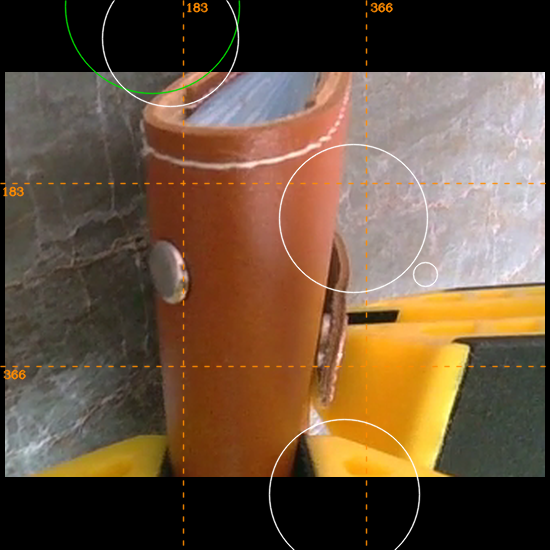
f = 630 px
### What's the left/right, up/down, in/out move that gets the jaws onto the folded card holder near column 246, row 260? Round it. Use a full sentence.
The arm brings its fingertips to the folded card holder near column 246, row 260 by translating the gripper 0 centimeters to the right, 4 centimeters up and 1 centimeter back.

